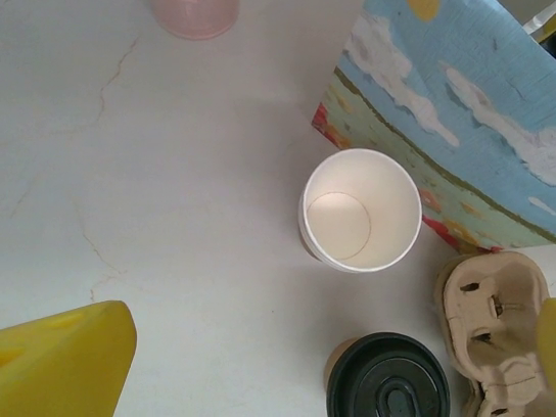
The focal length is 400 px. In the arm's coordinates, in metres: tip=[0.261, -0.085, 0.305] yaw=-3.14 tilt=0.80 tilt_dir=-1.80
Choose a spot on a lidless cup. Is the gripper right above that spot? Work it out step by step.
Lidless cup: at (360, 209)
Spot straight below the gripper: (262, 309)
Gap right in the picture ≈ 0.085 m
Gap up in the picture ≈ 0.088 m
Picture right, in the arm's axes = (cos(yaw), sin(yaw)) = (cos(-3.14), sin(-3.14)) = (-1.000, -0.002)
Picture up, in the arm's axes = (-sin(yaw), cos(yaw)) = (0.002, -1.000)
Move = gap right × picture right + gap up × picture up = 0.085 × (-1.000, -0.002) + 0.088 × (0.002, -1.000) = (-0.085, -0.088) m
New position = tip + move = (0.261, -0.085) + (-0.085, -0.088) = (0.176, -0.173) m
Distance to move = √((-0.085)² + (-0.088)²) = 0.122 m
Lined up (within 0.02 m)? 0.122 ≥ 0.02, so no
